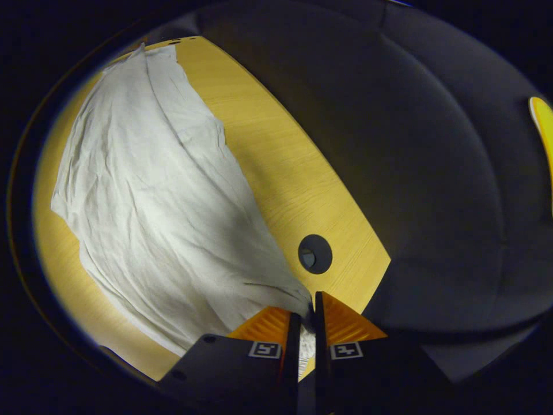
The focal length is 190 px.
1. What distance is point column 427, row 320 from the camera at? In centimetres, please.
approx. 21.4 cm
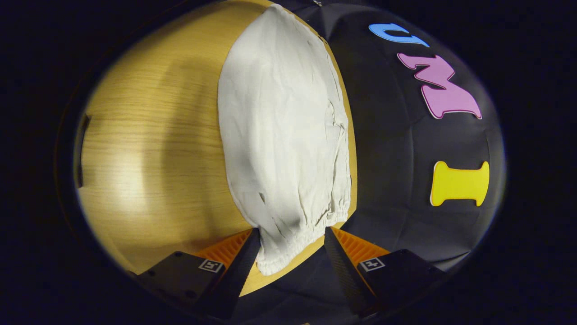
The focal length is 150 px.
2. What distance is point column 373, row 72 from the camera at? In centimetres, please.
approx. 40.3 cm
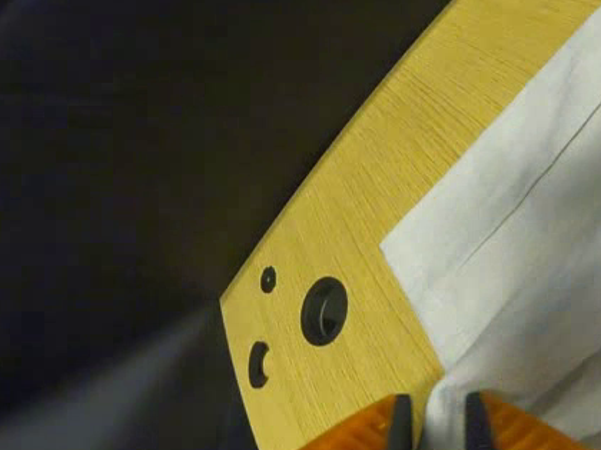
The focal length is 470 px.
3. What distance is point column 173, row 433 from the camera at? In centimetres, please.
approx. 47.0 cm
